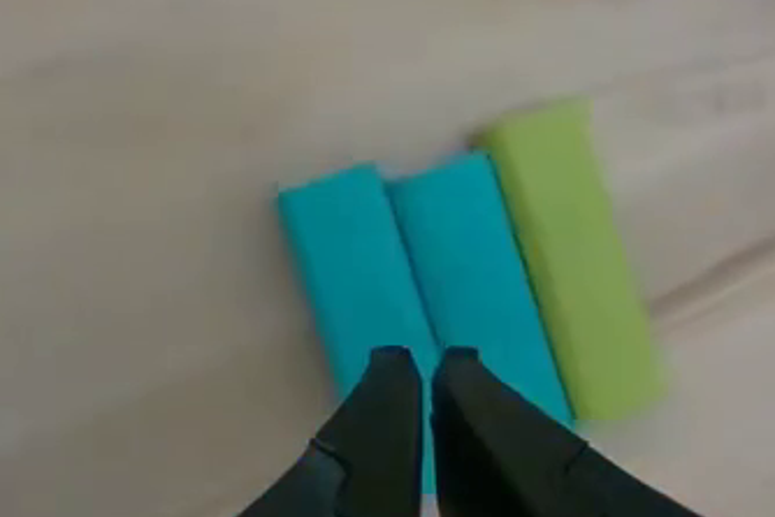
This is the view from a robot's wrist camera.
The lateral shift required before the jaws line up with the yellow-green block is 4.5cm right.
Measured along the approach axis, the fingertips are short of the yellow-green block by 6.6cm.
